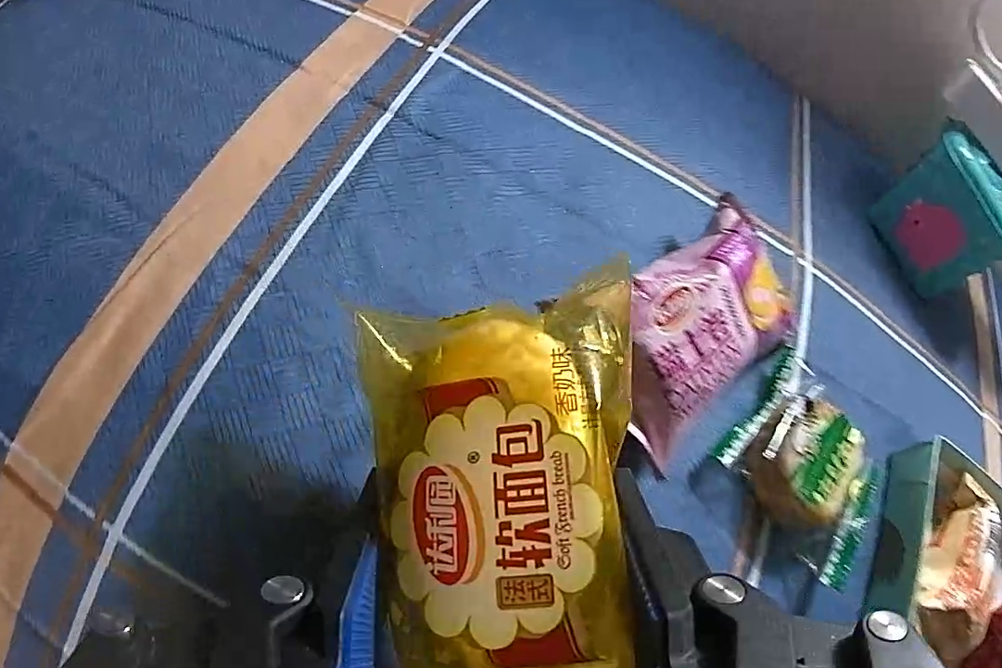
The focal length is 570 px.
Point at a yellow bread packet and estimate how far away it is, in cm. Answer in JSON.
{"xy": [500, 410], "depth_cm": 9.5}
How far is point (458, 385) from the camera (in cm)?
9.8
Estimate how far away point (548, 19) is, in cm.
26.3
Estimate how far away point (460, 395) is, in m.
0.098
